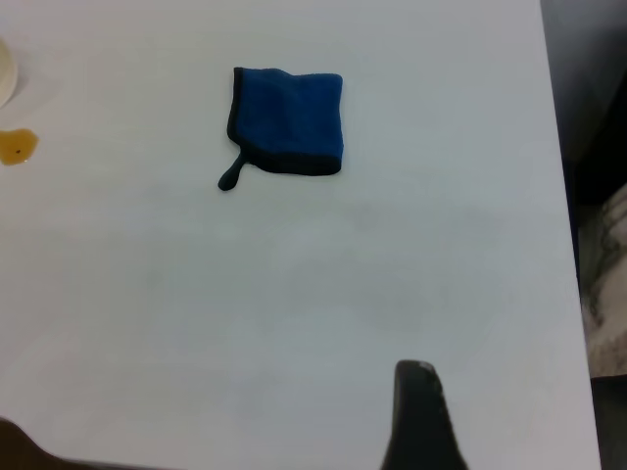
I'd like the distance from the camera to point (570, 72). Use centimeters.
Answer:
I'd estimate 91.6 centimeters.
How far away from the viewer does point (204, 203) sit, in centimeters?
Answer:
Maybe 55.1 centimeters.
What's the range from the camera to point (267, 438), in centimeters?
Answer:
Looks like 45.3 centimeters.
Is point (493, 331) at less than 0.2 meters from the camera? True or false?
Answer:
False
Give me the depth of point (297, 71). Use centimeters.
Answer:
I'd say 62.6 centimeters.
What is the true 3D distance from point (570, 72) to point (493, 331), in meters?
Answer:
The distance is about 0.591 meters.
